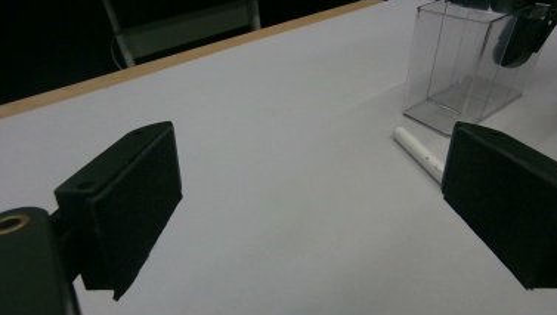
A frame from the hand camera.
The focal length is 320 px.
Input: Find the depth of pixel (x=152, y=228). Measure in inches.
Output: 3.3
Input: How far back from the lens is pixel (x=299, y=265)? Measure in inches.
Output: 8.0
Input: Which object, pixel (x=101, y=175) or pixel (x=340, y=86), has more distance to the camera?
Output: pixel (x=340, y=86)
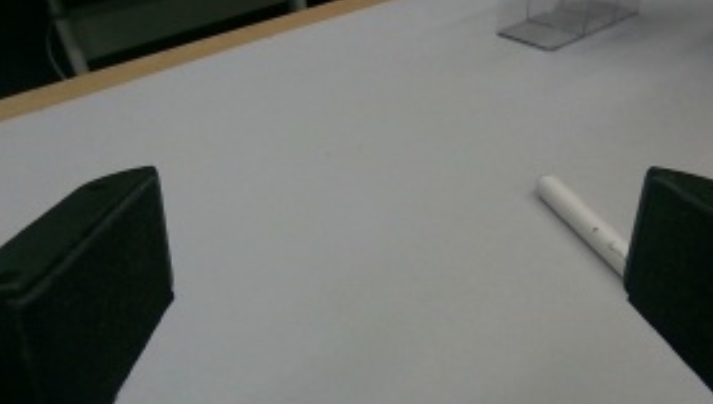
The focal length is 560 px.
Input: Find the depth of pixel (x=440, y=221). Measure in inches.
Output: 11.3
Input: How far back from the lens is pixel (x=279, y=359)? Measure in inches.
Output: 8.8
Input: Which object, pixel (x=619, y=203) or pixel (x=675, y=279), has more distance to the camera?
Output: pixel (x=619, y=203)
